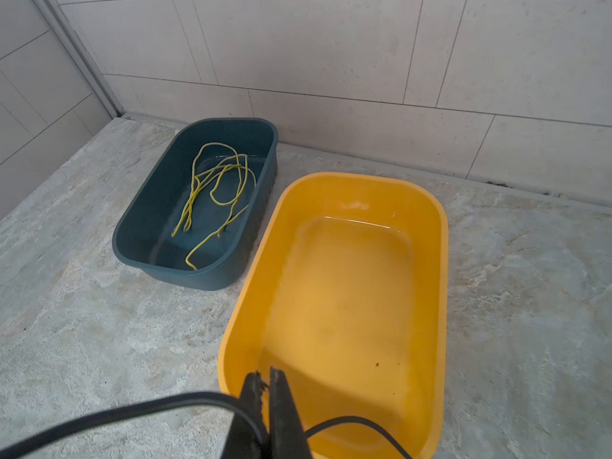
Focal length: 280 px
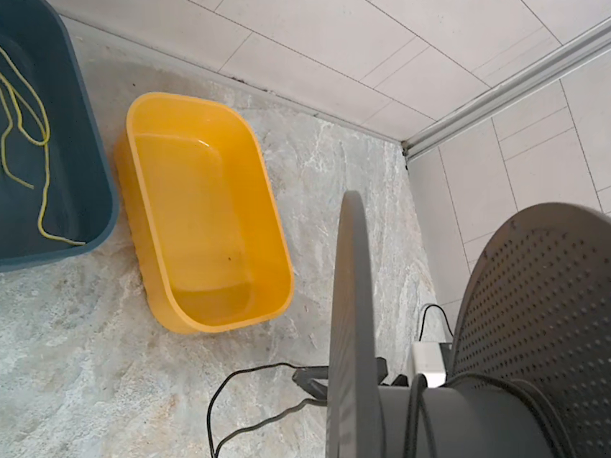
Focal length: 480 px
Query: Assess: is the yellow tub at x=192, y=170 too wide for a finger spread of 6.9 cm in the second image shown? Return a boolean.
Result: True
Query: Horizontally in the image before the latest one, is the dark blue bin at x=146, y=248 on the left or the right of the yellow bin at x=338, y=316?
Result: Left.
